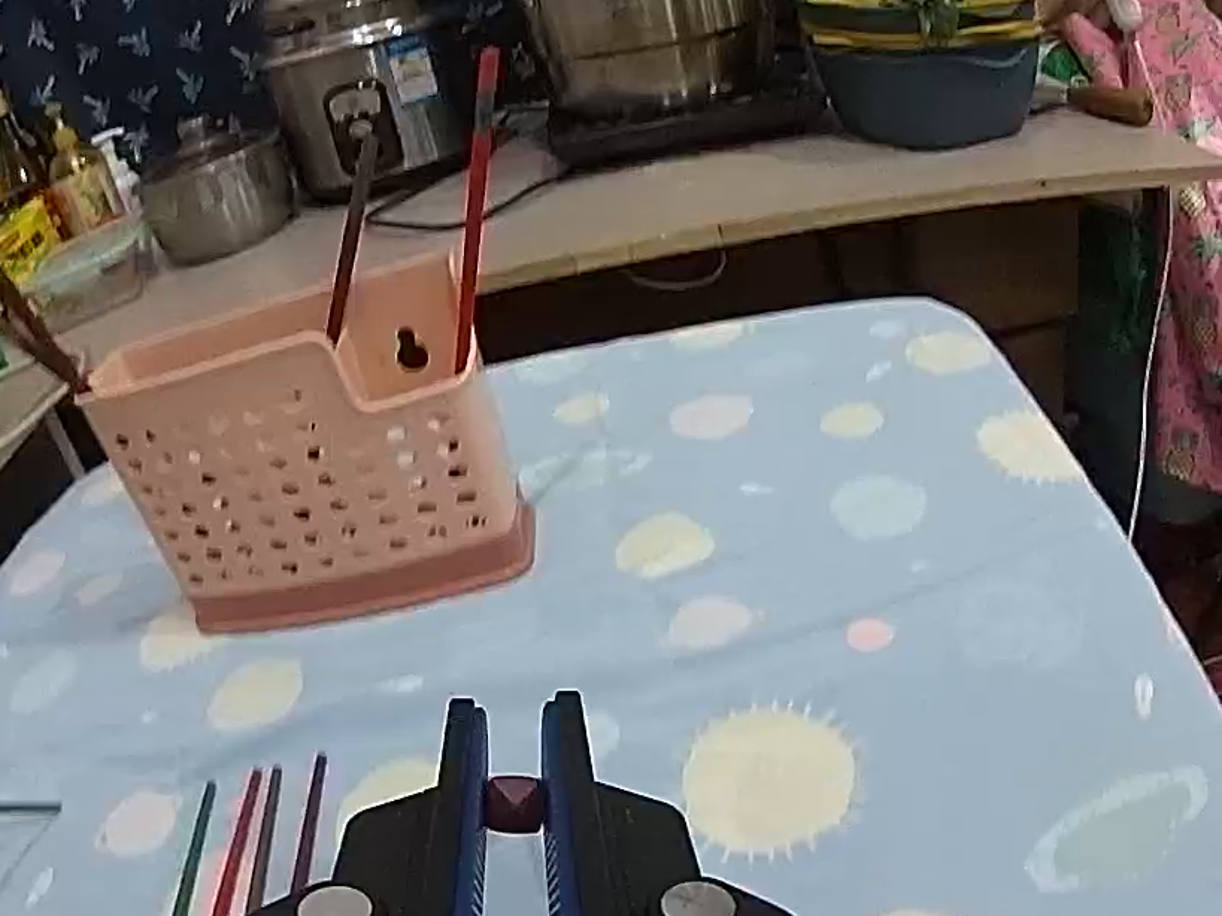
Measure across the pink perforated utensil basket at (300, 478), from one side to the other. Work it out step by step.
Actual size ≈ 15.8 cm
Edges: (260, 308), (352, 615)
Apparent size = √((352 - 260)² + (615 - 308)²) = 320 px
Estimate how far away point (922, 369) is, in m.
0.498
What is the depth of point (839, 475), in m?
0.435
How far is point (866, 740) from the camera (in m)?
0.307
